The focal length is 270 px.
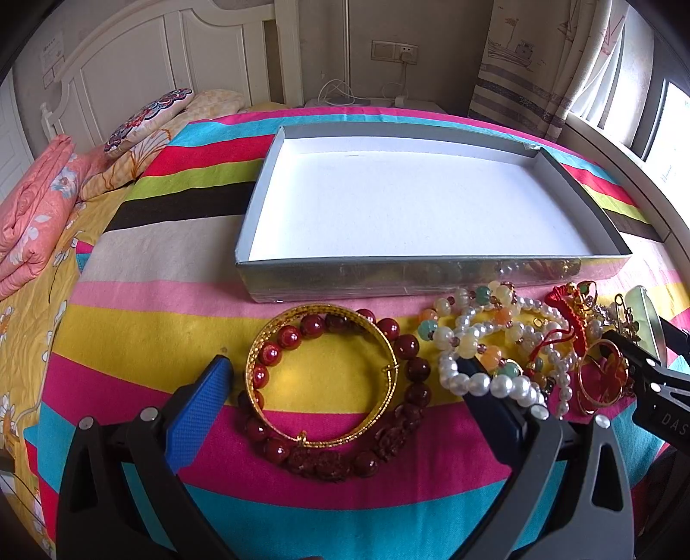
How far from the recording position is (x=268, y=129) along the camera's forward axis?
11.27 inches

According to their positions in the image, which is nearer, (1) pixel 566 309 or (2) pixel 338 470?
(2) pixel 338 470

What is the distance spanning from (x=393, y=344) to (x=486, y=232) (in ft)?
0.365

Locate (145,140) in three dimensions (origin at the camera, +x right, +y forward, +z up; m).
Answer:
(-0.595, 0.541, 0.428)

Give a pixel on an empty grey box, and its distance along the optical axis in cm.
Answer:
(431, 271), 11.7 cm

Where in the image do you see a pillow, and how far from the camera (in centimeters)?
[146, 116], 51.6 centimeters

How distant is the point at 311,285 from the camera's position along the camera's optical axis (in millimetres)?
121

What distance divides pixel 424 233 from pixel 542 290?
8.9 centimetres

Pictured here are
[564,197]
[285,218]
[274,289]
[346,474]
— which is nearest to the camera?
[346,474]

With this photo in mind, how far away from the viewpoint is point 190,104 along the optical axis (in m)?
0.638

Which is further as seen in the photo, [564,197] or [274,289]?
[564,197]

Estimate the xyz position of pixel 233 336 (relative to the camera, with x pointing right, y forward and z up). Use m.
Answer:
(-0.056, 0.124, -0.027)

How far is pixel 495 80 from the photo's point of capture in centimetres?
52.4

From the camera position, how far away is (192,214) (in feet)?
0.604

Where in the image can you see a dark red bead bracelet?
[405,346]

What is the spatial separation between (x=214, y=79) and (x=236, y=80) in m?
0.093

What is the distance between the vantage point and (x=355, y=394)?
4.25 inches

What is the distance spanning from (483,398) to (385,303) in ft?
0.229

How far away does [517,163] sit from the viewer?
9.17 inches

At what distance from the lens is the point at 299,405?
105mm

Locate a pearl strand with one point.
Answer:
(487, 383)
